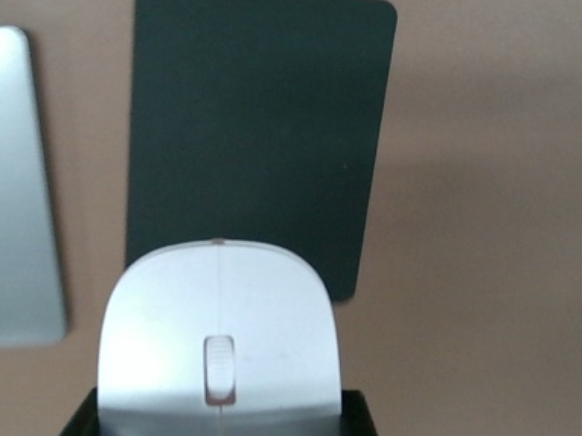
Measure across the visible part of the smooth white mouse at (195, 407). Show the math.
Actual size ≈ 5.7 cm
Edges: (99, 407), (340, 407)
Size in pixels = 340 - 99 = 241 px
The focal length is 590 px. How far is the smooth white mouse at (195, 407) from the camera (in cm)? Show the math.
Distance = focal length * actual size / size in pixels = 590 * 5.7 / 241 = 14.0 cm
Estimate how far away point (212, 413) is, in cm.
13.9
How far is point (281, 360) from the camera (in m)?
0.140
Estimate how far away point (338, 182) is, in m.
0.401
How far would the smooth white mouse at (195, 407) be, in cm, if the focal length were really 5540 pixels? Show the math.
Distance = focal length * actual size / size in pixels = 5540 * 5.7 / 241 = 131.0 cm
